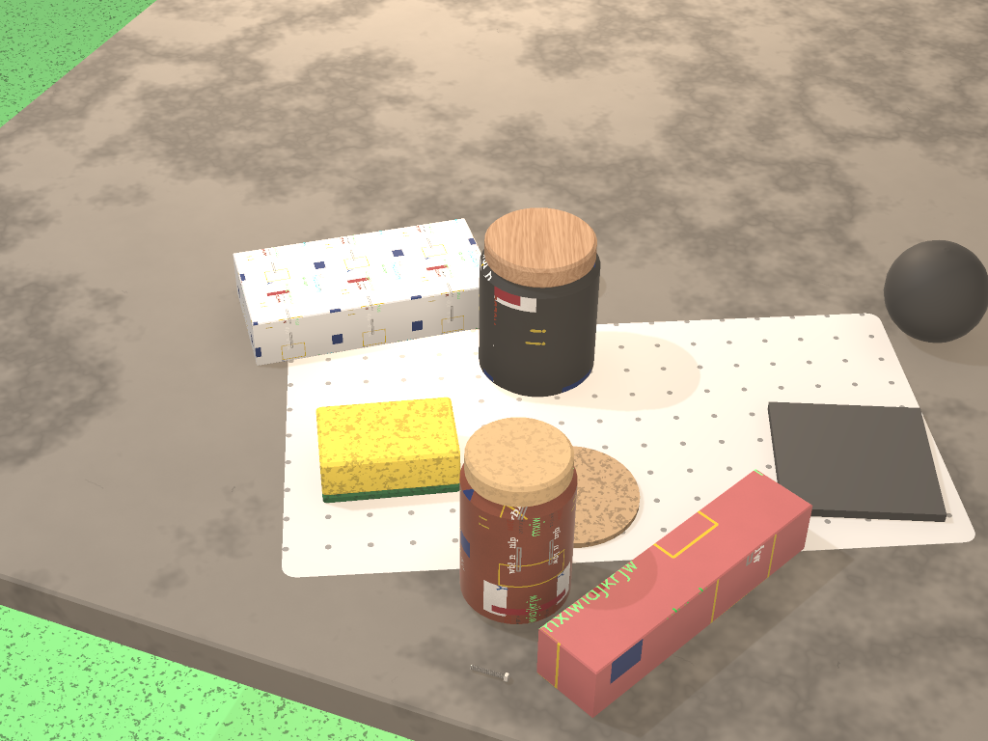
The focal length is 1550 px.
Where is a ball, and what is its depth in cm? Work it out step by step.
Pixel: (936, 291)
Endpoints: (935, 240), (935, 343)
Span in pixels = 343 − 240 = 103 px
Physical span ≈ 7.1 cm
Distance from the camera = focal length × physical span ÷ span in pixels = 1550 × 7.1 ÷ 103 = 106.8 cm
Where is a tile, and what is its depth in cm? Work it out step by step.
Pixel: (857, 460)
Endpoints: (773, 458), (934, 465)
Span in pixels = √((934 − 773)² + (465 − 458)²) = 161 px
Physical span ≈ 10.2 cm
Distance from the camera = focal length × physical span ÷ span in pixels = 1550 × 10.2 ÷ 161 = 98.2 cm
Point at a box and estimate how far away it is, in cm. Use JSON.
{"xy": [359, 290], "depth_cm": 108.1}
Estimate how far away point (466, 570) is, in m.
0.885
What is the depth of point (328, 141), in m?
1.303
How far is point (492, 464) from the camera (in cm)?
83.9
